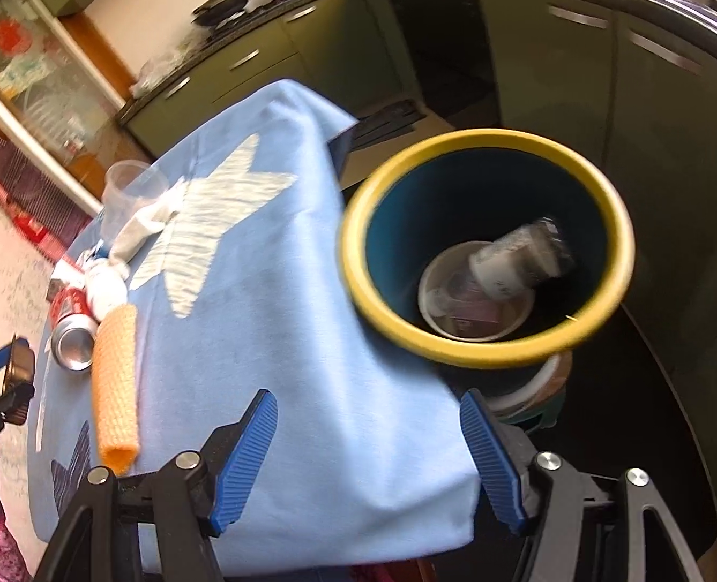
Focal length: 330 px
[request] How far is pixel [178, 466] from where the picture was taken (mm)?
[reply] 66 mm.
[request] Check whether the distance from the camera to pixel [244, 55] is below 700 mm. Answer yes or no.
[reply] No.
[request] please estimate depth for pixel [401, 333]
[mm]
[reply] 206 mm.
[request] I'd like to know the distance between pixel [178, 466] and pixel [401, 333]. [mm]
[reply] 160 mm.
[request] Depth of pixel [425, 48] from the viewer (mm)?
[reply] 973 mm.
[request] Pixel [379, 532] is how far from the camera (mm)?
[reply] 125 mm.
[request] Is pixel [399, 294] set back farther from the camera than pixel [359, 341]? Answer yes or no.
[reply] Yes.
